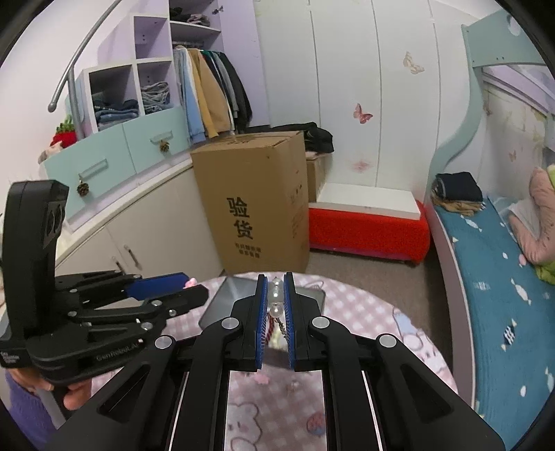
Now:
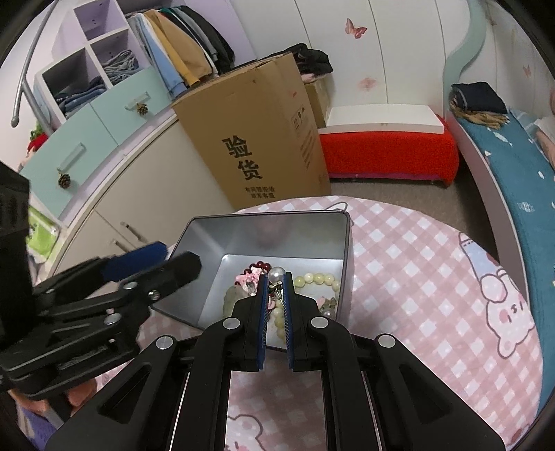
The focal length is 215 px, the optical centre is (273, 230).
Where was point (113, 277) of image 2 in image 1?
moved
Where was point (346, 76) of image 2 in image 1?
[344, 156]
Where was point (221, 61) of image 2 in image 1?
[239, 119]
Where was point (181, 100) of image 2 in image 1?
[200, 151]
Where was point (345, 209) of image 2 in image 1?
[321, 286]
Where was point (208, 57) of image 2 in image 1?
[230, 113]
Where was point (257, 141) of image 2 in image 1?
[257, 207]
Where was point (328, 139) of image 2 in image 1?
[316, 213]
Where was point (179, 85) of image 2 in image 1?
[200, 134]
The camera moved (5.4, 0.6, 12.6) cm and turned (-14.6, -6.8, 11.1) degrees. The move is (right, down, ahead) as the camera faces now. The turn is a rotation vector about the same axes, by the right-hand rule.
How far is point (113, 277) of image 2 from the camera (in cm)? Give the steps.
Match in image 1: it moved, so can't triangulate
Depth by eye ≈ 12.3 cm
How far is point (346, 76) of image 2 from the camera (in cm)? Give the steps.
Match in image 1: (344, 156)
Lens distortion: too large to triangulate
Depth by eye ≈ 97.3 cm
